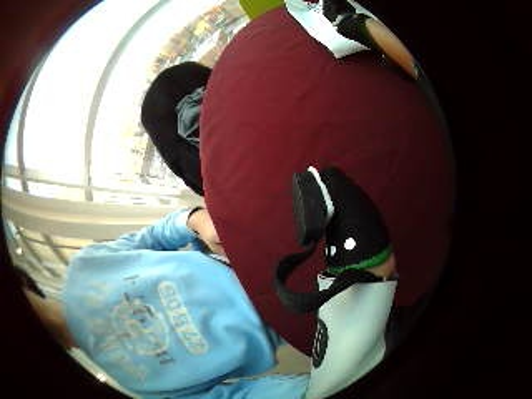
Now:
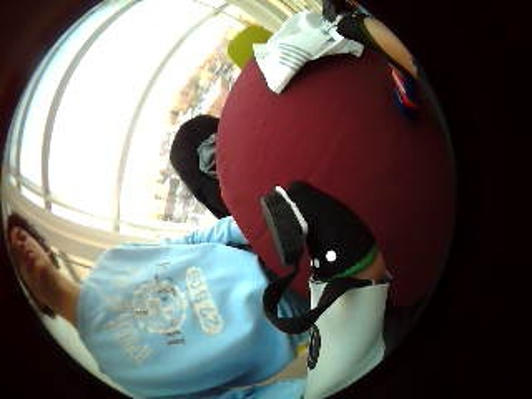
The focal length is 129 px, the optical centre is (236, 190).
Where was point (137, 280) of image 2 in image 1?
[109, 299]
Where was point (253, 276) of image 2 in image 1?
[238, 303]
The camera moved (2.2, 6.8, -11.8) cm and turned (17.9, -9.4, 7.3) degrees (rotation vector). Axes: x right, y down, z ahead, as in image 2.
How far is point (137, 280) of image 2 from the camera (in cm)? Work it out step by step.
In image 1: (109, 299)
Lens distortion: too large to triangulate
Depth by eye ≈ 20.5 cm
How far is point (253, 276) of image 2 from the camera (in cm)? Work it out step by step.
In image 1: (238, 303)
Lens distortion: too large to triangulate
Depth by eye ≈ 22.1 cm
